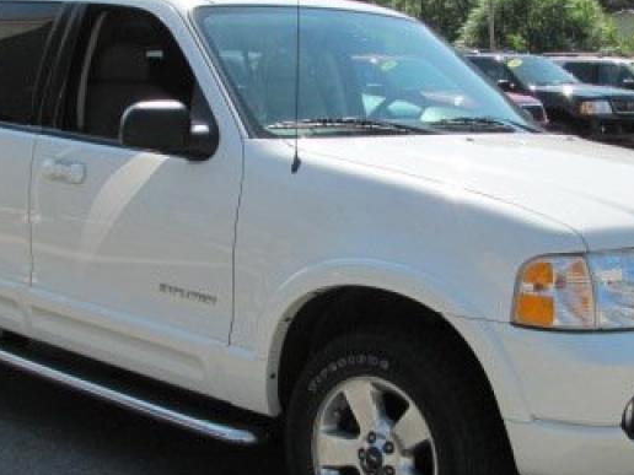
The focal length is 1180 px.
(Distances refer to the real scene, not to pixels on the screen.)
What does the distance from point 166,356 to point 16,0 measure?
2014 mm

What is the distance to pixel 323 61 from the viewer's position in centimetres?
482

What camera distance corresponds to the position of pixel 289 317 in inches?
159

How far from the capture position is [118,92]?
4904mm

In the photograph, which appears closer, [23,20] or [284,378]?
[284,378]

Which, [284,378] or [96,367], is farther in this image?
[96,367]

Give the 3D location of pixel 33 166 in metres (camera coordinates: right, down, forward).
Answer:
(-1.21, -0.30, 5.03)

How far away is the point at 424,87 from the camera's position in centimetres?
499

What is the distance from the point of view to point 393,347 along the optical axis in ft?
12.3

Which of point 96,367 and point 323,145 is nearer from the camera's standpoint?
point 323,145

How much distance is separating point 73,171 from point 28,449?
4.10 feet

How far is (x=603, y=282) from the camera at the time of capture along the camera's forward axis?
3.48 metres

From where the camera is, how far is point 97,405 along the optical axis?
579cm

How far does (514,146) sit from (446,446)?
1347 mm

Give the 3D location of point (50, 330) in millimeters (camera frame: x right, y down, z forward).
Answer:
(-1128, 396, 5008)

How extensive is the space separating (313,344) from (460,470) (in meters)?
0.79

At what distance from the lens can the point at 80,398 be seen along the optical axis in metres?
5.91

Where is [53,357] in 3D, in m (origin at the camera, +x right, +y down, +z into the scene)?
(-1.23, 0.56, 5.52)

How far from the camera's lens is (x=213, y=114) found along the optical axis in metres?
4.40

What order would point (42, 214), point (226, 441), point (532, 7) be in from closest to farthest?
point (226, 441) → point (42, 214) → point (532, 7)

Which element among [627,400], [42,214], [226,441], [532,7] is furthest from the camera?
[532,7]

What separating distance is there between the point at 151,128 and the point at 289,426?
115 centimetres

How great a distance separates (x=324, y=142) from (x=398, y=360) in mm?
922
